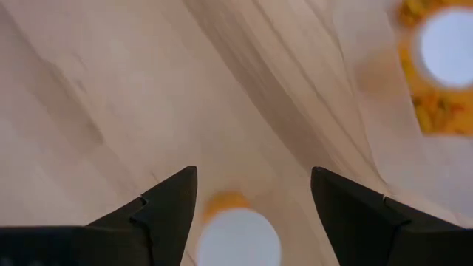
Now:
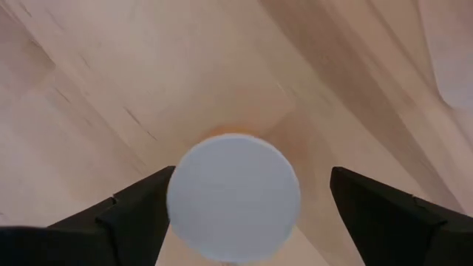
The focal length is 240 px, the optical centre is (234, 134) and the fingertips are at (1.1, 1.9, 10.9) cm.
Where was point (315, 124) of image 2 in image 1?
[293, 192]
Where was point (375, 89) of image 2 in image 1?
[336, 168]
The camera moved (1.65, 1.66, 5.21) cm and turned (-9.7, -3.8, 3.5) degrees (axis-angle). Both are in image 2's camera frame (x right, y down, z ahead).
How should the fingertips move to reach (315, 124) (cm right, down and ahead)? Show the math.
Match in image 1: (293, 192)
Lens distortion: small
Corrected for the turn = (293, 192) rotated by (9.7, 3.8, -3.5) degrees = (311, 147)
Disparity in y = 147 − 124 = 23 px
Pixels from centre = 147 − 134 = 13 px
Depth = (focal length × move down − pixels from centre × move ahead) / disparity = (240 × 1.66 − 13 × 5.21) / 23 = (398.4 − 67.73) / 23 = 330.67 / 23 = 14.4 cm
Right of the camera = (x − centre x) × depth / focal length = (315 − 234) × 14.4 / 240 = 4.9 cm
Down from the camera = (y − centre y) × depth / focal length = (124 − 134) × 14.4 / 240 = -0.6 cm
Offset = (right, down, depth) − fingertips = (4.9, -0.6, 14.4) − (1.1, 1.9, 10.9) = (3.8, -2.5, 3.5) cm
Between the fingers? no
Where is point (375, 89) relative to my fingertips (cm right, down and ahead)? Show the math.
Match in image 1: (336, 168)
Lens distortion: small
Corrected for the turn = (336, 168) rotated by (9.7, 3.8, -3.5) degrees = (355, 121)
Disparity in y = 121 − 89 = 32 px
Pixels from centre = 121 − 134 = -13 px
Depth = (focal length × move down − pixels from centre × move ahead) / disparity = (240 × 1.66 − (-13) × 5.21) / 32 = (398.4 − (-67.73)) / 32 = 466.13 / 32 = 14.6 cm
Right of the camera = (x − centre x) × depth / focal length = (375 − 234) × 14.6 / 240 = 8.6 cm
Down from the camera = (y − centre y) × depth / focal length = (89 − 134) × 14.6 / 240 = -2.7 cm
Offset = (right, down, depth) − fingertips = (8.6, -2.7, 14.6) − (1.1, 1.9, 10.9) = (7.5, -4.6, 3.7) cm
Between the fingers? no
